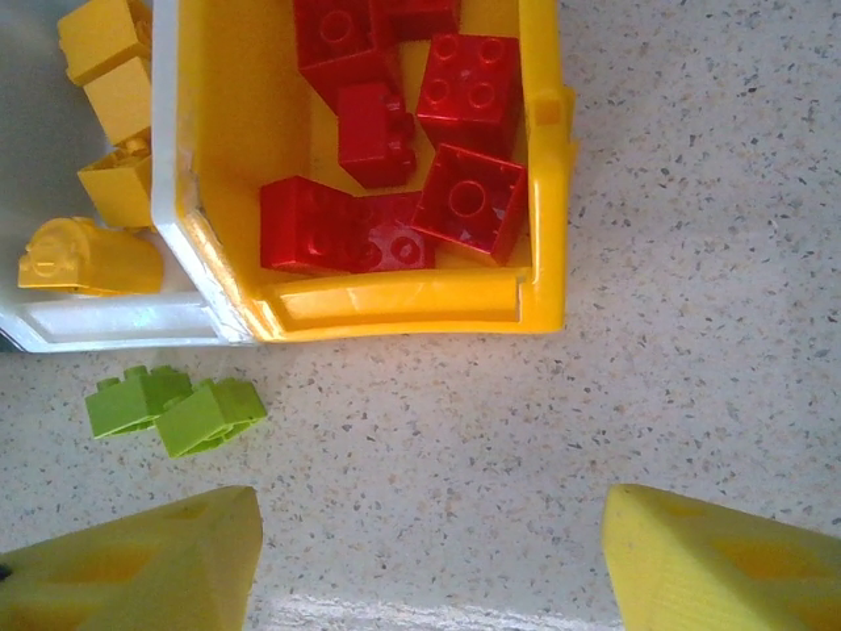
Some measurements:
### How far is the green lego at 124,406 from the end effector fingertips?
0.184 m

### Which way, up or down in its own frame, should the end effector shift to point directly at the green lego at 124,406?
down

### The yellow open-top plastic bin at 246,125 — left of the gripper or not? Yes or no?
yes

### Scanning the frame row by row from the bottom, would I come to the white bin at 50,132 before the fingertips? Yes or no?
no

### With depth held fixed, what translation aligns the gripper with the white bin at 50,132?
left by 0.177 m / up by 0.046 m

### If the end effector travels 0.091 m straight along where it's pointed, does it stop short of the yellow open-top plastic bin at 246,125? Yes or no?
yes

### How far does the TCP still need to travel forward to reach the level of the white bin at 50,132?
0.184 m

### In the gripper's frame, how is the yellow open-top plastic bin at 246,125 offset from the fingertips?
left by 0.066 m / up by 0.053 m / forward by 0.130 m

